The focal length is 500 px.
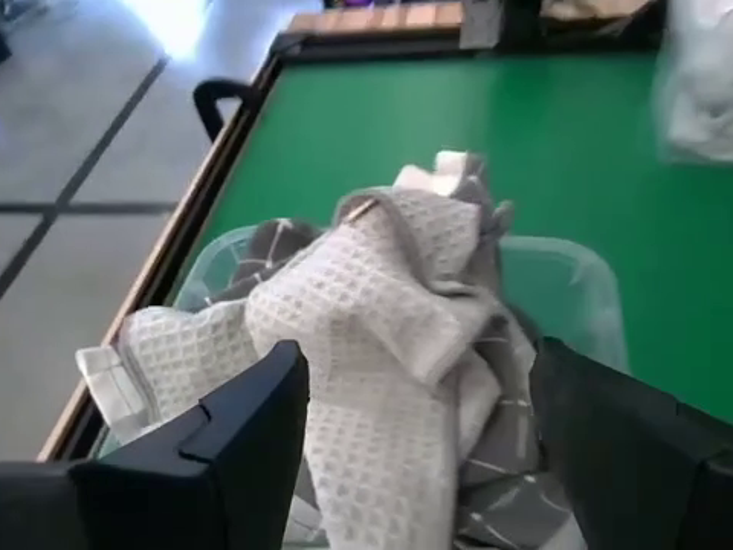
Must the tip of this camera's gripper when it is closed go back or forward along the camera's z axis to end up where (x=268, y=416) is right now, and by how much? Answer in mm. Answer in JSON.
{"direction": "back", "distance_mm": 33}

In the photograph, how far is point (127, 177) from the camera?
2.181m

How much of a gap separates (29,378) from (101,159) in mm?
1124

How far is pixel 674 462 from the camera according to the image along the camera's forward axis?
0.061 meters

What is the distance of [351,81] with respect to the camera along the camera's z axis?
0.725m

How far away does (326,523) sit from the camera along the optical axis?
0.714ft

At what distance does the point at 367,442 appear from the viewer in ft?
0.770

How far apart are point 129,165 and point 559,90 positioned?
2.083 m

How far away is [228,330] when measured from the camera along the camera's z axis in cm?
26.6

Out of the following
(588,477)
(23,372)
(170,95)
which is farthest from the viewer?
(170,95)

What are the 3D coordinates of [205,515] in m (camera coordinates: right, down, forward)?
(-0.018, 0.027, 0.056)

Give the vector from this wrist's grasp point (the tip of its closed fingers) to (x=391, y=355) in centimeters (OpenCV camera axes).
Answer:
(0.1, 2.0, 13.9)

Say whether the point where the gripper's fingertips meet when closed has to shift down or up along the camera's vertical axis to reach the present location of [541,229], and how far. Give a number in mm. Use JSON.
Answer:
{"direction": "up", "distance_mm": 65}

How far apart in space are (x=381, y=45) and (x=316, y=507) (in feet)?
2.399

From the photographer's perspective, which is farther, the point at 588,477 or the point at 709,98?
the point at 709,98

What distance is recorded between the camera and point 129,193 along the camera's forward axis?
2109 mm

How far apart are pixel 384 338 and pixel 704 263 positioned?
362 millimetres

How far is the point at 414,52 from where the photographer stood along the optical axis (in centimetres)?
75.0

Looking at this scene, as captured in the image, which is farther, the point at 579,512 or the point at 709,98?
the point at 709,98

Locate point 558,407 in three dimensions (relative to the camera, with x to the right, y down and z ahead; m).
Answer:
(0.036, 0.025, 0.091)

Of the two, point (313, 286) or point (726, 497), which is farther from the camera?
point (313, 286)

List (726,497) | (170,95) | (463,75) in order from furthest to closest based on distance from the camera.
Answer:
(170,95), (463,75), (726,497)

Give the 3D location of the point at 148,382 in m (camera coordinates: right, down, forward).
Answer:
(-0.119, 0.059, 0.270)

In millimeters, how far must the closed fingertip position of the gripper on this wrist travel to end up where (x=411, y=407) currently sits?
142

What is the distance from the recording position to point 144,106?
2531 mm

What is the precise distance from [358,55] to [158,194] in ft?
5.130

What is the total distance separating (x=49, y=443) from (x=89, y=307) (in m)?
1.508
